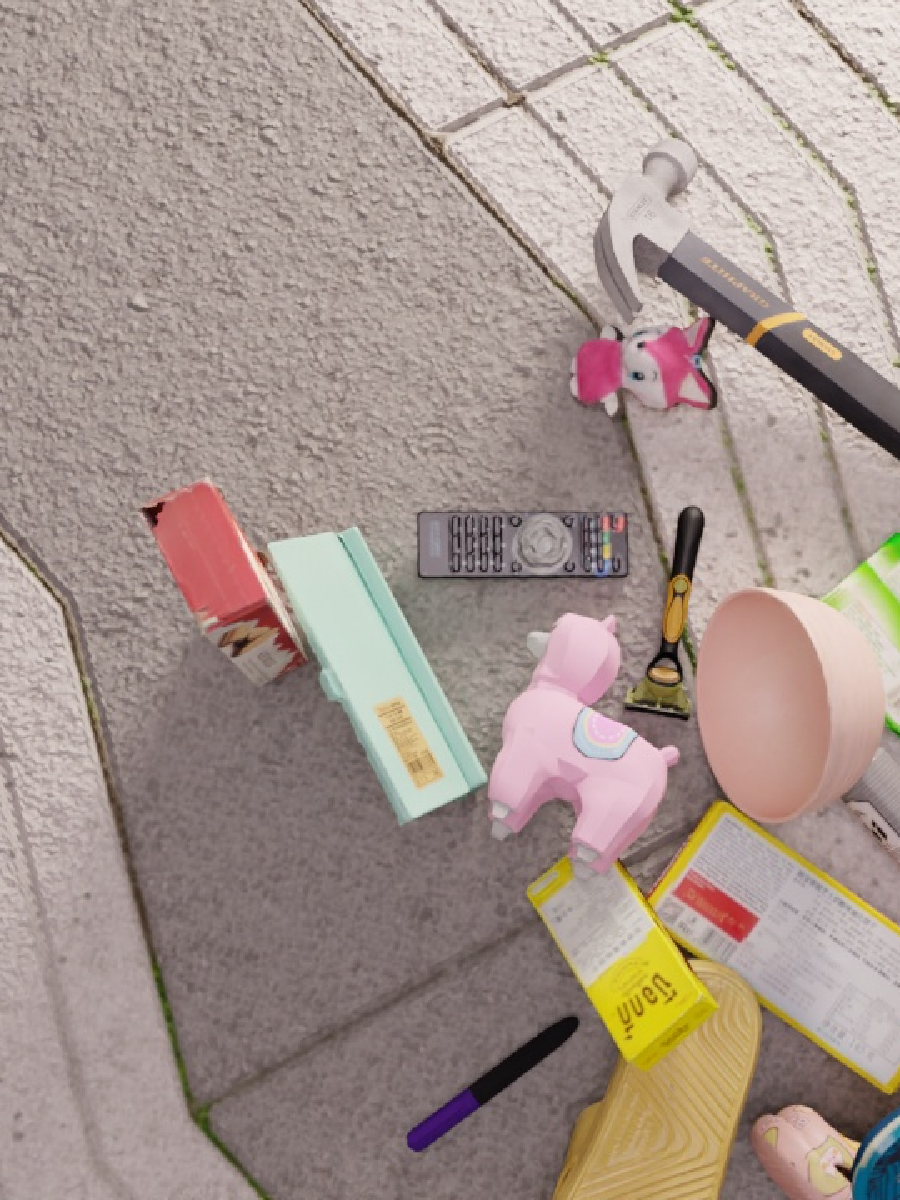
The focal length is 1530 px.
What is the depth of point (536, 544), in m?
1.012
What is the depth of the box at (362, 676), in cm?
95.3
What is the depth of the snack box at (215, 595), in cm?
88.3
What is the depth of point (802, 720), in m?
0.932
